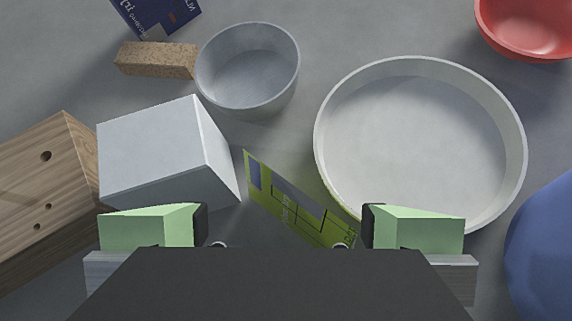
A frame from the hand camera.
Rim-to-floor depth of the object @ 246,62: 23 millimeters
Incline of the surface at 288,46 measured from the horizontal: 79 degrees
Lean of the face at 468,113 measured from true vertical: 90 degrees
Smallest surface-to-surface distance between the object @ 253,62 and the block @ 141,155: 14 millimeters
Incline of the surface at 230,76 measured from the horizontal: 0 degrees
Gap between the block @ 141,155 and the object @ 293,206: 5 millimeters
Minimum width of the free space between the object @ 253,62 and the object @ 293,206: 40 millimeters
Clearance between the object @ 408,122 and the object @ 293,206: 13 millimeters
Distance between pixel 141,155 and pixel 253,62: 124 millimeters
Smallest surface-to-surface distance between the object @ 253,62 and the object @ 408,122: 23 millimeters
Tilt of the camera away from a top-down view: 25 degrees
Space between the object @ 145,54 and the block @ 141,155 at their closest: 64 millimeters
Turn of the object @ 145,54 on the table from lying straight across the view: 11 degrees
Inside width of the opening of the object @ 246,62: 71 millimeters
